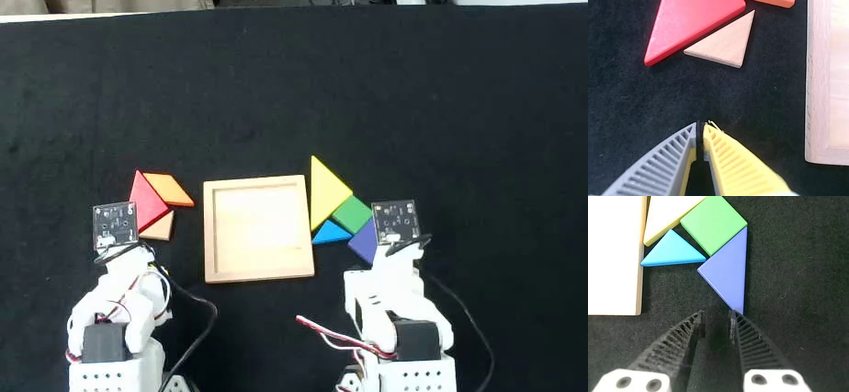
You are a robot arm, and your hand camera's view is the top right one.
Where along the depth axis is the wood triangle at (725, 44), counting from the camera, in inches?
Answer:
I'd estimate 5 in.
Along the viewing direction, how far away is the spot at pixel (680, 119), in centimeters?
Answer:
I'd say 13 cm.
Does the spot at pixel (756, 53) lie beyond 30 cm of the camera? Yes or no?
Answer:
No.
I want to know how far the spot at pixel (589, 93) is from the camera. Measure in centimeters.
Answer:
Estimated at 13 cm.
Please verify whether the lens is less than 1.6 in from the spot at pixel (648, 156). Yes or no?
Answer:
No.
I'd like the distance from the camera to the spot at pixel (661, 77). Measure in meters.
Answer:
0.13 m from the camera.
